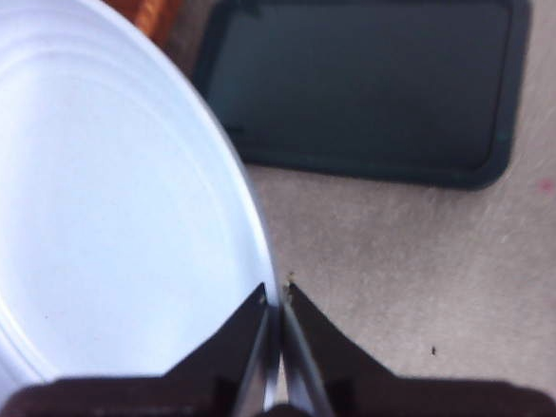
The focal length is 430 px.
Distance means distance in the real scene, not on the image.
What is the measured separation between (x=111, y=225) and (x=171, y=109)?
5.7 cm

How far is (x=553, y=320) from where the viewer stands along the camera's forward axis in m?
0.270

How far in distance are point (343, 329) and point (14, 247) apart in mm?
214

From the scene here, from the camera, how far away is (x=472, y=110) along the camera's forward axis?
1.023 ft

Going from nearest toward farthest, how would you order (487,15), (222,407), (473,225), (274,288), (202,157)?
(222,407) < (274,288) < (202,157) < (473,225) < (487,15)

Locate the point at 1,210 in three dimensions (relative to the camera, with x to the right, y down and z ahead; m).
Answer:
(-0.119, 0.001, 0.184)

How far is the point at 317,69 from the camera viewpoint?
360 millimetres

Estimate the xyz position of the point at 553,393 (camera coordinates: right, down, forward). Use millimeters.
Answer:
(168, 113, 261)

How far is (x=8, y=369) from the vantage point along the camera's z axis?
7.68 inches

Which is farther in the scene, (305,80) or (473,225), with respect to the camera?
(305,80)

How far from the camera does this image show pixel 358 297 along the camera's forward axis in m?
0.310

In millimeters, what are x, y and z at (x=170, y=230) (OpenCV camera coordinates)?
(-40, 8, 158)

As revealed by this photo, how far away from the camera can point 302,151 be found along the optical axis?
0.347m

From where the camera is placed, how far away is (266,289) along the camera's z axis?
0.390 ft

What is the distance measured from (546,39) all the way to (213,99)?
10.39 inches

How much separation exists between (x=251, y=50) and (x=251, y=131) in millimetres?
78

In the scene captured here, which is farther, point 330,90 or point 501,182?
point 330,90

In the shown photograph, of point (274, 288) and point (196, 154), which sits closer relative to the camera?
point (274, 288)

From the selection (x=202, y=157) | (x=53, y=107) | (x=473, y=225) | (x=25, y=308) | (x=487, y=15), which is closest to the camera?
(x=202, y=157)

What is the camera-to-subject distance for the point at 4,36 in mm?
153

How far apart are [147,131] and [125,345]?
9.3 cm

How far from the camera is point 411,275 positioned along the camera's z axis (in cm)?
30.3

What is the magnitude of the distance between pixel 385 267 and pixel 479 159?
0.330 ft
